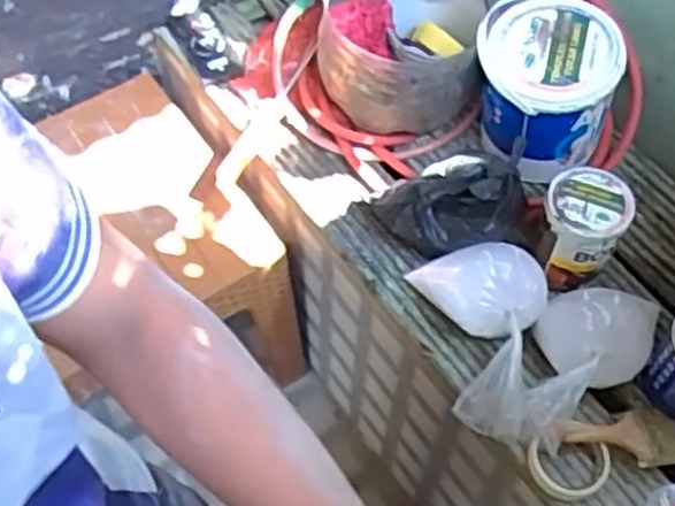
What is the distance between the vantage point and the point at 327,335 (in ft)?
4.647

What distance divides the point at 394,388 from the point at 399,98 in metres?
0.449

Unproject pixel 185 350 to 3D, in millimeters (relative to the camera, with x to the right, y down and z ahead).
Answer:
(-82, 52, 446)

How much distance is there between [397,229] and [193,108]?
1.480 ft

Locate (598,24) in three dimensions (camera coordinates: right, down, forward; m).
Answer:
(0.350, -0.306, 1.118)

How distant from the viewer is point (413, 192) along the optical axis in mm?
1121

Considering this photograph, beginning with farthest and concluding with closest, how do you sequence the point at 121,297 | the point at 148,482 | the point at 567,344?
the point at 567,344, the point at 148,482, the point at 121,297

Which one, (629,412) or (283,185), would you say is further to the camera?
(283,185)

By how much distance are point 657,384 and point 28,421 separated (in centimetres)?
83.6

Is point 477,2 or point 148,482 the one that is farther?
point 477,2

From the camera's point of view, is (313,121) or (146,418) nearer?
(146,418)

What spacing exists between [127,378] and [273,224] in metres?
0.871

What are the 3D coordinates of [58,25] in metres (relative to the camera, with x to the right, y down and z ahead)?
(-0.419, -0.341, 1.242)

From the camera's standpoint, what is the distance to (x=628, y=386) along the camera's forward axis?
3.552ft

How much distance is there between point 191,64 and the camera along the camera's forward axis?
1312 mm

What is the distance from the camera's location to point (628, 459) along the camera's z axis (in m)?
1.015

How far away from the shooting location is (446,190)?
1102 millimetres

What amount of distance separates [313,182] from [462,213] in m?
0.243

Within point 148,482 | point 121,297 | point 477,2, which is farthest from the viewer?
point 477,2

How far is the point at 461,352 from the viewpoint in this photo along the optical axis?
1.107 meters

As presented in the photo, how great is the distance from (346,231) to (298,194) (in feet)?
0.305

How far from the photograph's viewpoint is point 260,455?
1.421ft

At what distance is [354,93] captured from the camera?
1.186 metres
